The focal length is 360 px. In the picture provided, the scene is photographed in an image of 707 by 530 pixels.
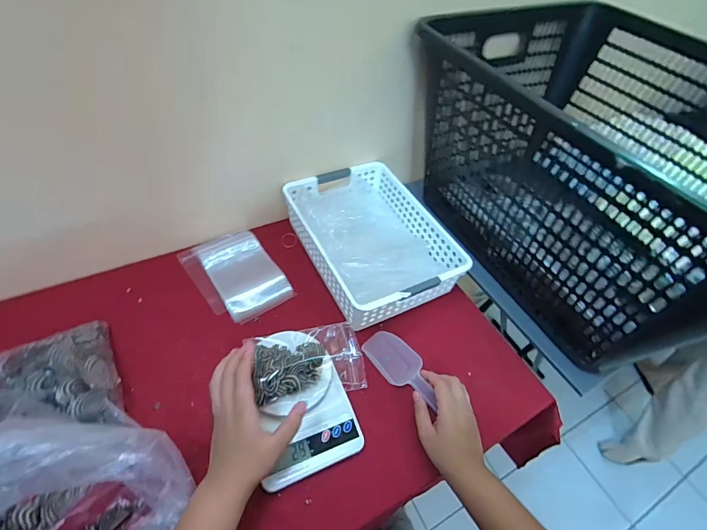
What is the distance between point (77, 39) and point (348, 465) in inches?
31.09

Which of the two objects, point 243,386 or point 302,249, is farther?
point 302,249

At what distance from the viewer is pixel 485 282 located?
62.1 centimetres

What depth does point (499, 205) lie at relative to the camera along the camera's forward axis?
52.2cm

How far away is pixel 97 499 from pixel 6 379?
17.8cm

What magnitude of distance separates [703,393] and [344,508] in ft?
3.882

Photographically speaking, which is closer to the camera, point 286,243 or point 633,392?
point 286,243

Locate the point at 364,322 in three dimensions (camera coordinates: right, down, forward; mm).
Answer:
(17, 86, 542)

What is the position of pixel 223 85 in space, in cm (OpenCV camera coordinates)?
(-25.8, -35.4, 71.4)

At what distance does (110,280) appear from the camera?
582 mm

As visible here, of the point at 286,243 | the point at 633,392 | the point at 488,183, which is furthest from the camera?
the point at 633,392

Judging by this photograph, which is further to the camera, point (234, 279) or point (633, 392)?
point (633, 392)

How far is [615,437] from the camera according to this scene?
50.07 inches

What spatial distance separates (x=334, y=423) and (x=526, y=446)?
379mm

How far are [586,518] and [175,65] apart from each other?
1.834 meters

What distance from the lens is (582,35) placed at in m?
0.691

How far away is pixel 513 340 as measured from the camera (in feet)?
1.939

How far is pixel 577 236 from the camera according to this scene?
0.424 m

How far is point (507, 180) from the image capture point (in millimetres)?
493

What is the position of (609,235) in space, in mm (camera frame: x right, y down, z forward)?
(274, -31, 387)

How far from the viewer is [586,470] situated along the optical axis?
1.271 meters

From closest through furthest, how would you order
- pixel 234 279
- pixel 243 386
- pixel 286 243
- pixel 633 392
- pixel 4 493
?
pixel 4 493, pixel 243 386, pixel 234 279, pixel 286 243, pixel 633 392

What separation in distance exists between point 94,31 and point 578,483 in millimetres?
1848
